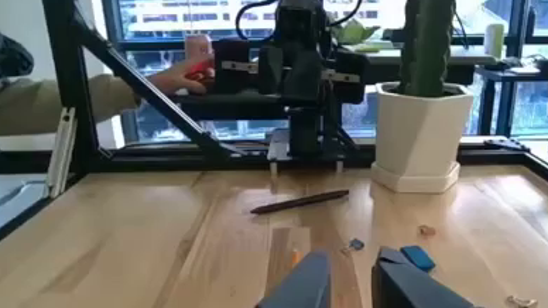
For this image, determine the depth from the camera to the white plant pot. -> 61.8 cm
